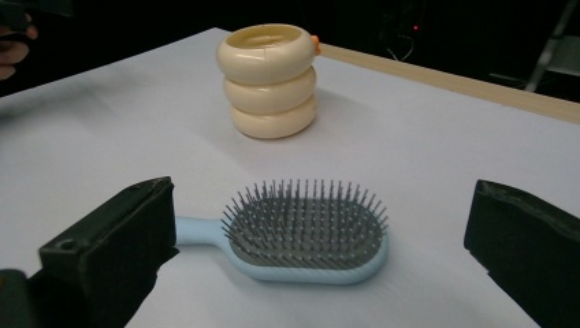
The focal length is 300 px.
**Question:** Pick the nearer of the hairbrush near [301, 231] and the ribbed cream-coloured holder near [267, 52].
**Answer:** The hairbrush.

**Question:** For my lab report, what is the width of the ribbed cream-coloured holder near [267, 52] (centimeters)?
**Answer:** 9.4 centimeters.

